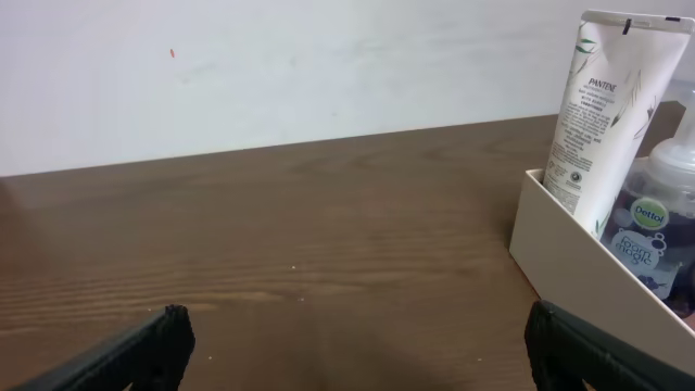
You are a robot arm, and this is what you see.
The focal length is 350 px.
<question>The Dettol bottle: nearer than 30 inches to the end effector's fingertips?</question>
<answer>yes</answer>
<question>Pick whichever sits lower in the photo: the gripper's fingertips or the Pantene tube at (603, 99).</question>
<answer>the gripper's fingertips</answer>
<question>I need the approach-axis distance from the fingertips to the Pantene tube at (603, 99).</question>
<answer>6.0 inches</answer>
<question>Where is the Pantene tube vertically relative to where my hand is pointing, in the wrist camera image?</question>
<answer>up: 1.2 inches</answer>
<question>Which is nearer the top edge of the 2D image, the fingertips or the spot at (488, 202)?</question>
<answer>the spot at (488, 202)</answer>
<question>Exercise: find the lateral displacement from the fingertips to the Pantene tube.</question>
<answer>right: 6.2 inches</answer>
